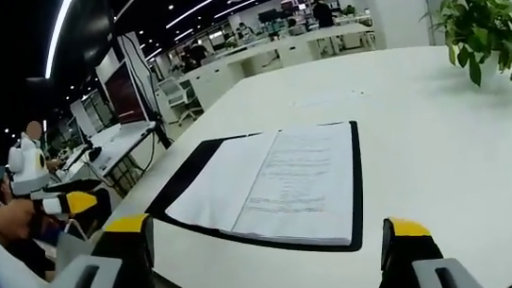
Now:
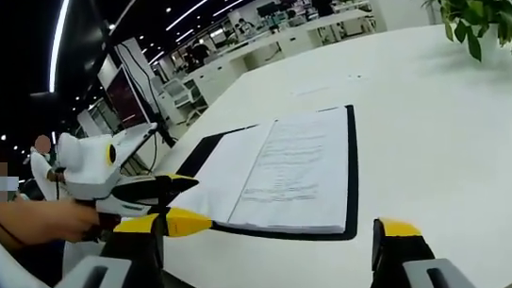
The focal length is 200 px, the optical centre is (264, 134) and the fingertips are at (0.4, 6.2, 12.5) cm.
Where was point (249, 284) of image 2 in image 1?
out of view
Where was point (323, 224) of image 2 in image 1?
[330, 236]
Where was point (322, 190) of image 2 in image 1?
[329, 203]
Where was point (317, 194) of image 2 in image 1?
[324, 206]
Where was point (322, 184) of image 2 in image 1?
[328, 197]
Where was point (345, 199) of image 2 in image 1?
[351, 213]
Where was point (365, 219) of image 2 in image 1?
[369, 232]
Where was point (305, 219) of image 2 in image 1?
[312, 231]
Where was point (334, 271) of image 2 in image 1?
[340, 280]
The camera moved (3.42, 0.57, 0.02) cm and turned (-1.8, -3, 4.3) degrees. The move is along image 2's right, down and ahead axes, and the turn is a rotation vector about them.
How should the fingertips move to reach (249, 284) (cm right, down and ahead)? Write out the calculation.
Same point in image 1: out of view, so can't triangulate
Depth by eye ≈ 20.4 cm
Right of the camera ≈ -1.9 cm
Down from the camera ≈ 19.3 cm
Offset = (right, down, depth) - fingertips = (-1.9, 19.3, 20.4) - (0.4, 6.2, 12.5) = (-2.3, 13.1, 7.9) cm
Between the fingers? no
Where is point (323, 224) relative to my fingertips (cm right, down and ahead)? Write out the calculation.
Same point in image 1: (330, 236)
Lens distortion: too large to triangulate
Depth by eye ≈ 22.7 cm
Right of the camera ≈ 7.6 cm
Down from the camera ≈ 11.3 cm
Offset = (right, down, depth) - fingertips = (7.6, 11.3, 22.7) - (0.4, 6.2, 12.5) = (7.2, 5.1, 10.2) cm
Between the fingers? no
